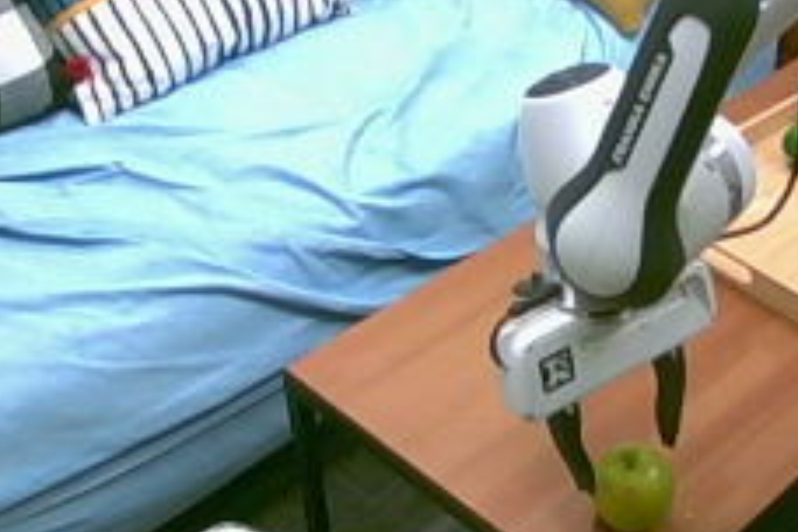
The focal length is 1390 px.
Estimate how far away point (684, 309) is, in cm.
113.7
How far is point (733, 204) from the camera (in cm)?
98.1
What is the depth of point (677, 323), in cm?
113.6
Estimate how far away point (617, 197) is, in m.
0.90
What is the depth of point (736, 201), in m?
0.98
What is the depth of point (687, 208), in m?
0.92
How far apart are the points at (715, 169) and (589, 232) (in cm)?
11.0
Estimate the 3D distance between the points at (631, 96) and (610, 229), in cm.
9.0
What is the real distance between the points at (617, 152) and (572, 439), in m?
0.31
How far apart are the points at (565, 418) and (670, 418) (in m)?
0.11
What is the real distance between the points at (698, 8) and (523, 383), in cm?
35.0
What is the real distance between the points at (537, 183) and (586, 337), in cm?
13.5
